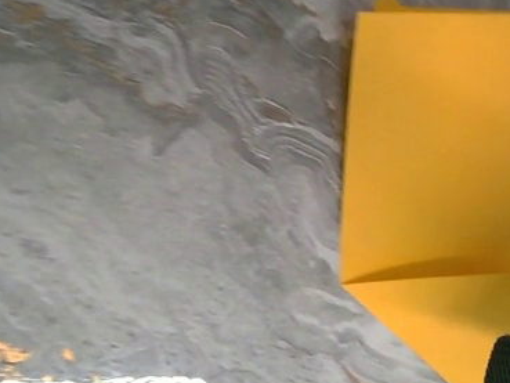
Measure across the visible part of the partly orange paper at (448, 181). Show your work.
Physical size ~ 14.5 cm
Endpoints: (426, 362), (470, 12)
Size in the image = sqrt((470 - 426)**2 + (362 - 12)**2) = 353 px
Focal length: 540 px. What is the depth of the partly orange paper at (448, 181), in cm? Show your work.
Distance = focal length * physical size / size in the image = 540 * 14.5 / 353 = 22.2 cm
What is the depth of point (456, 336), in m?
0.227
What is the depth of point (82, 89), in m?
0.146
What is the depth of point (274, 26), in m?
0.174
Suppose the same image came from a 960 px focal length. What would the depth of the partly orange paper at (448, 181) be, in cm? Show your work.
Distance = focal length * physical size / size in the image = 960 * 14.5 / 353 = 39.4 cm
